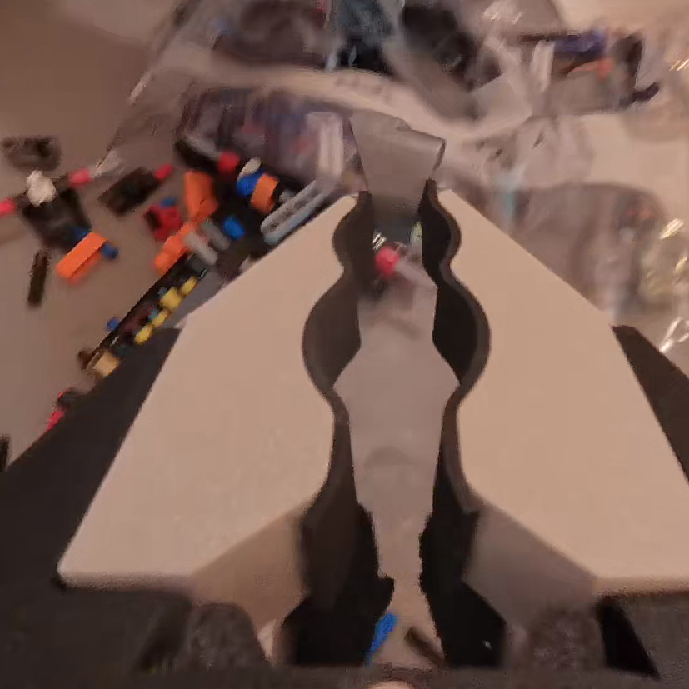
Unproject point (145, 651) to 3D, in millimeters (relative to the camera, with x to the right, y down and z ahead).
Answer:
(-17, 26, 63)

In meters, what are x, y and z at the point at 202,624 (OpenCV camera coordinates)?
(-0.012, 0.024, 0.063)

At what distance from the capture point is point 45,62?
34.0 centimetres

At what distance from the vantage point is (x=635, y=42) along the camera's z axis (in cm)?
32.7

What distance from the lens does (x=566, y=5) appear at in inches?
14.38

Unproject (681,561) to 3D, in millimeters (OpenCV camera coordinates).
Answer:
(33, 21, 66)

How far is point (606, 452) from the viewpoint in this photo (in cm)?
7.6

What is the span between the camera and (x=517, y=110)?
283 millimetres

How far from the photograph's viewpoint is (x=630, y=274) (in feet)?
0.858

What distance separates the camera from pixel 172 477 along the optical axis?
7.7cm

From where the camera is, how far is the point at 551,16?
0.365 m

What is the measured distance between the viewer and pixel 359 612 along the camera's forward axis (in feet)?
0.793
